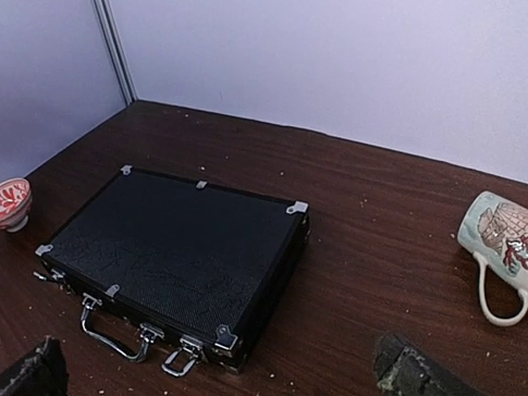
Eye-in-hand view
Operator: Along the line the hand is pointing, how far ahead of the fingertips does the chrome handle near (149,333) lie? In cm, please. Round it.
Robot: 20
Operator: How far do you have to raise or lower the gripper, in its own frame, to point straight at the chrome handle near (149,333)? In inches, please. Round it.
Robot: 9 down
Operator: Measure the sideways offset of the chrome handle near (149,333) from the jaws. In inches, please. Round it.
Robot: 3 to the left
